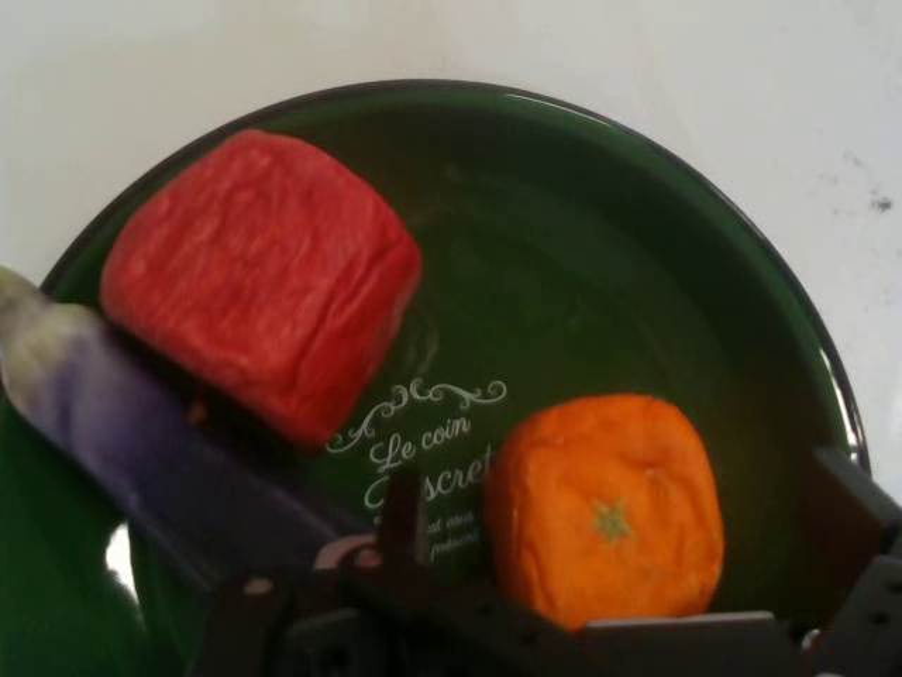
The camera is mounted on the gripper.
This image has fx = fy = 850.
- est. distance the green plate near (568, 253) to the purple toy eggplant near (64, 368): 135 mm
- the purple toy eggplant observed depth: 203 mm
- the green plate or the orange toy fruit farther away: the green plate
